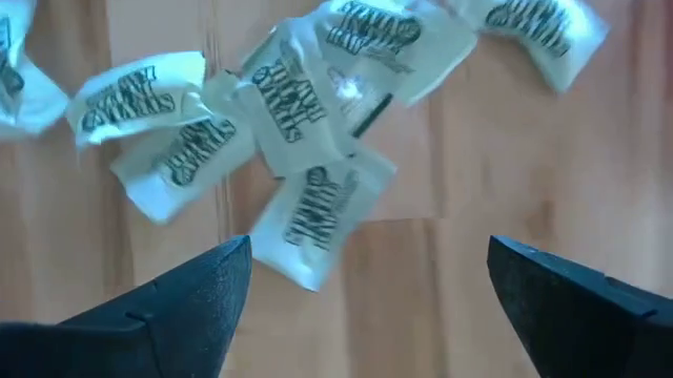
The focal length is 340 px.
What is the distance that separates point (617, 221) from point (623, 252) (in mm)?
13

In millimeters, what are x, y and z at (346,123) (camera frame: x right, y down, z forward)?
(2, -26, 131)

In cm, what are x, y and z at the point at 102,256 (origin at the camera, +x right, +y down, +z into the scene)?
(-10.1, 2.8, 14.2)

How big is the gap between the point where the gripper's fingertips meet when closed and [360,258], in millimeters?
32

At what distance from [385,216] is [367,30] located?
70 millimetres

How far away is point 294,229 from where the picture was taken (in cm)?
13.5

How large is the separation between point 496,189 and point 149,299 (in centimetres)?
12.5

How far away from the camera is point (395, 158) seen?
0.137 meters

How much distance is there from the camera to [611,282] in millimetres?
72

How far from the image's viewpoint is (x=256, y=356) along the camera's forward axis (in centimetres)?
14.4

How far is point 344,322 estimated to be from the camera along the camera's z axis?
5.59 inches

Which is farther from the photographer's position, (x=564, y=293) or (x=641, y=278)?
(x=641, y=278)

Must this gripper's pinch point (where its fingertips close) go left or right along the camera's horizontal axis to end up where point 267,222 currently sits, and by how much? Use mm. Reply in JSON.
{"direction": "left", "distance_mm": 40}

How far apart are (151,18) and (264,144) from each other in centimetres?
6.8

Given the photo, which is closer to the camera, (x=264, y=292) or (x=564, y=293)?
(x=564, y=293)

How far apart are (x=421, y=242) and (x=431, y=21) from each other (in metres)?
0.083

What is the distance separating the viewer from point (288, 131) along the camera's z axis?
0.426ft

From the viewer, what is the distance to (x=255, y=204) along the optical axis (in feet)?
0.456

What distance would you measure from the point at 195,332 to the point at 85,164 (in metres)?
0.108

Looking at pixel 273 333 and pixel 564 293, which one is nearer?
pixel 564 293

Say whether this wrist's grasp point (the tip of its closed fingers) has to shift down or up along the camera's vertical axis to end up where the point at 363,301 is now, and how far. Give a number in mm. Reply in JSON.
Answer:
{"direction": "down", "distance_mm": 28}

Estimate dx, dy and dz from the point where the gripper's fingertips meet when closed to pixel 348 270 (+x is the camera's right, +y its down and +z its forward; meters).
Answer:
(-0.008, 0.014, 0.031)

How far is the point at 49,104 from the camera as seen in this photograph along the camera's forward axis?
130 mm

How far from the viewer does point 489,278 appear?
13.9 centimetres

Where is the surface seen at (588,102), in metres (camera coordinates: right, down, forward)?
(0.098, -0.035, 0.134)
